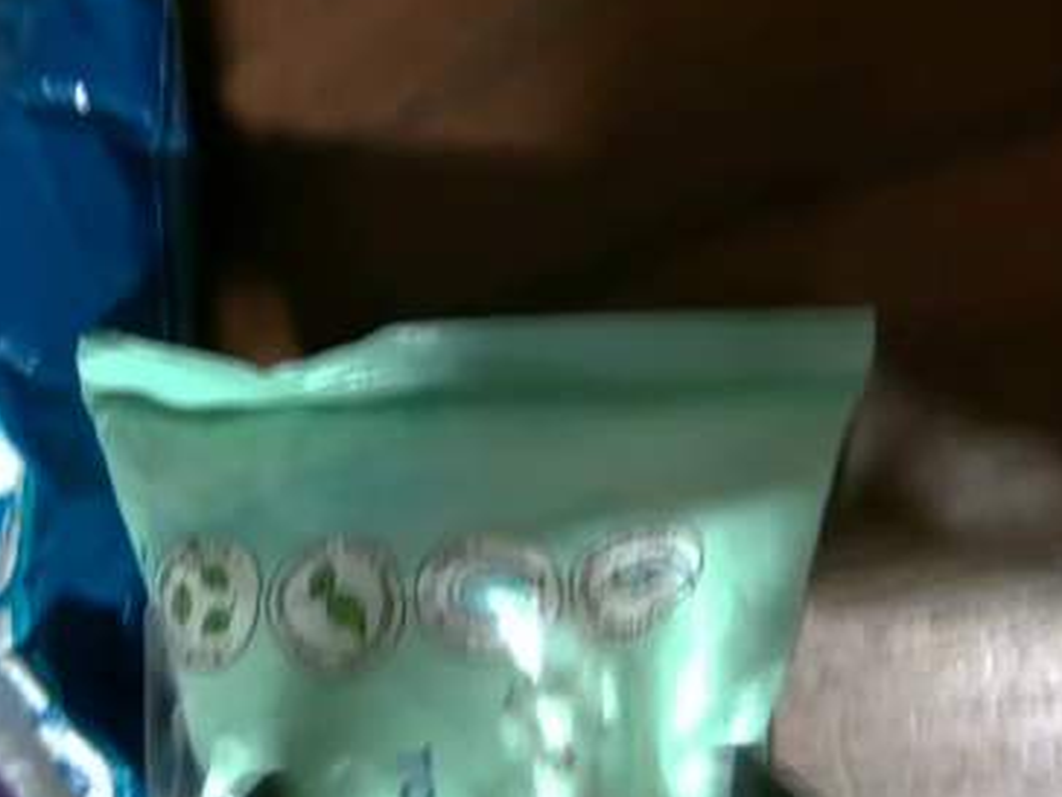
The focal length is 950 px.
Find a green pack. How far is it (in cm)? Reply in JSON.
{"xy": [474, 521], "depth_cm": 8.8}
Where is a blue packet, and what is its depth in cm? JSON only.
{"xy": [33, 89], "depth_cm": 10.3}
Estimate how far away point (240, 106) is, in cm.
12.0
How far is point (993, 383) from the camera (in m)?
0.090
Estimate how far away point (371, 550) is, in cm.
8.9
